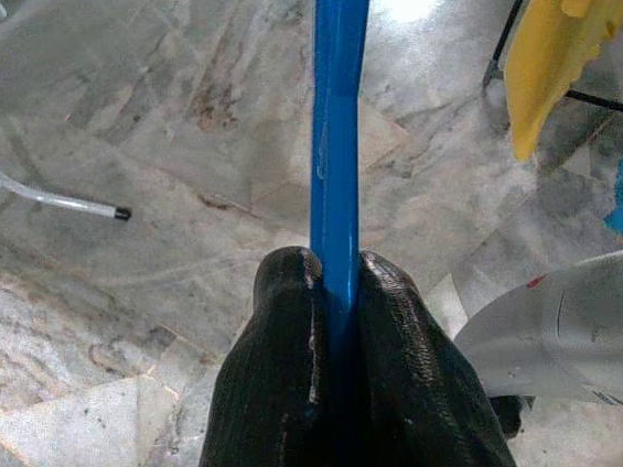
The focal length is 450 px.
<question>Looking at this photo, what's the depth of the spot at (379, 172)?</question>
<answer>40.8 inches</answer>
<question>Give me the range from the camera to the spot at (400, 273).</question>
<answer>3.2 inches</answer>
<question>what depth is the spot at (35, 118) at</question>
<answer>44.3 inches</answer>
